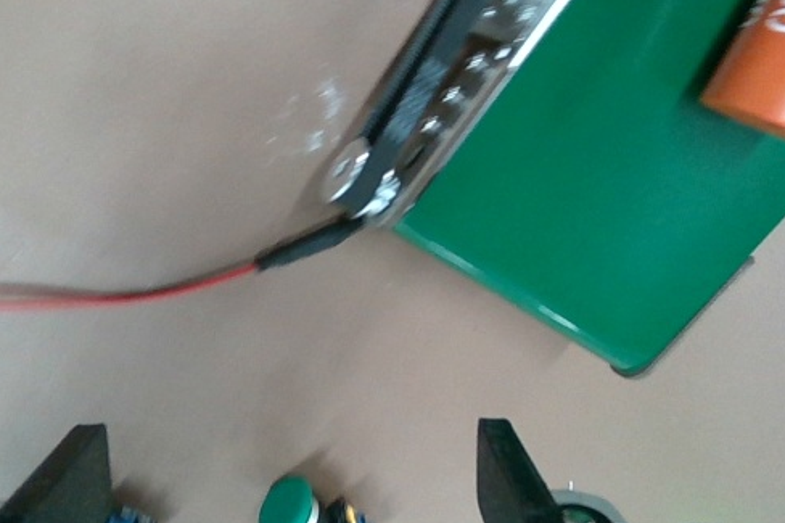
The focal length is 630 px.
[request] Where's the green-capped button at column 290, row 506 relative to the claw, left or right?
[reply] Easy: left.
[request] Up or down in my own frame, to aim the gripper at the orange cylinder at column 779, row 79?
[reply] For pointing at the orange cylinder at column 779, row 79, the required vertical shift in the gripper frame is up.
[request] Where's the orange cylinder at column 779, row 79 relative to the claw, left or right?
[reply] Easy: right.
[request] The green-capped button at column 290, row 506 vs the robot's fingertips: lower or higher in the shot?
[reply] In the shot, the green-capped button at column 290, row 506 appears lower than the robot's fingertips.
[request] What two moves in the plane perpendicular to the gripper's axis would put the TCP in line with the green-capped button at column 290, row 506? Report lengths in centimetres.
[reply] It's 1.6 centimetres left and 12.7 centimetres down in the gripper's frame.
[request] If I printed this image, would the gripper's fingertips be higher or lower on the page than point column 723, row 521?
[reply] The gripper's fingertips are higher in the image.
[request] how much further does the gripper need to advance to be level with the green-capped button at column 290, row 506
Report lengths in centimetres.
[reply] 17.7 centimetres along the approach axis.
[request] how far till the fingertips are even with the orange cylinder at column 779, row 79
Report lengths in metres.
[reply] 0.066 metres ahead.
